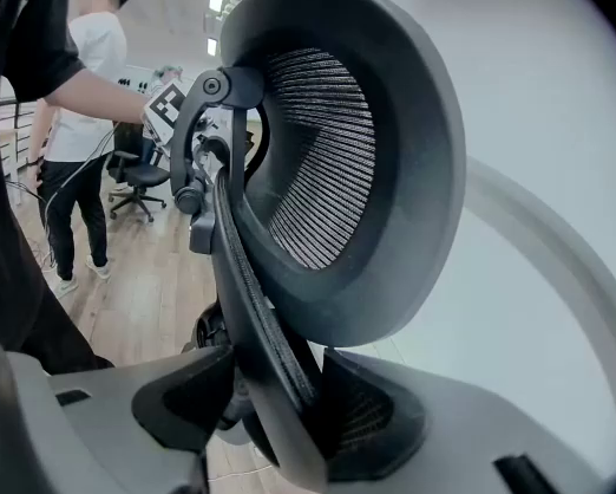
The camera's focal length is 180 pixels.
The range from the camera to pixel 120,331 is 59 centimeters.
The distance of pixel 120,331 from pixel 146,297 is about 28 centimeters.
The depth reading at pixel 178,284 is 104 centimeters.
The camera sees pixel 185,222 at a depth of 157 centimeters.
